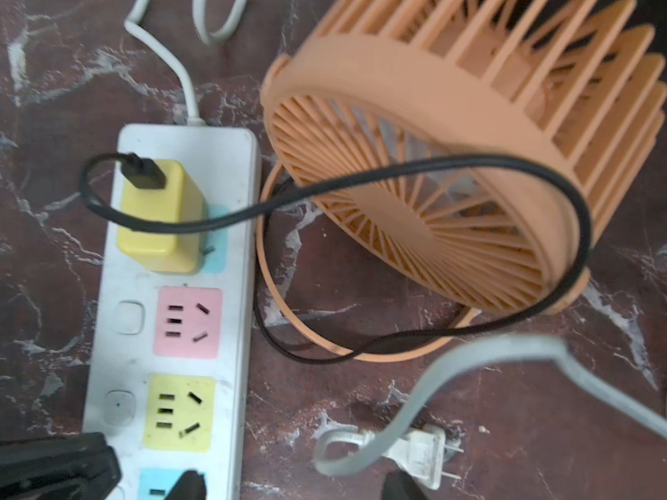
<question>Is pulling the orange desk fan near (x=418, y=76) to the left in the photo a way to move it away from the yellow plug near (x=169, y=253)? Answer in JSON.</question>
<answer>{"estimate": "no"}</answer>
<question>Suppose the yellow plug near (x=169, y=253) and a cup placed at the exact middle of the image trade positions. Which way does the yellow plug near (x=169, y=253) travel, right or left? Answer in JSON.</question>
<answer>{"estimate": "right"}</answer>
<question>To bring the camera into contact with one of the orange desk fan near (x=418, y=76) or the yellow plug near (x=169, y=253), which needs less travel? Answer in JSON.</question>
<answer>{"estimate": "the orange desk fan"}</answer>
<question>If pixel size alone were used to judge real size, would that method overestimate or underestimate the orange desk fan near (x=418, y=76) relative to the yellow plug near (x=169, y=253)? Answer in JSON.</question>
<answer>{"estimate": "overestimate"}</answer>
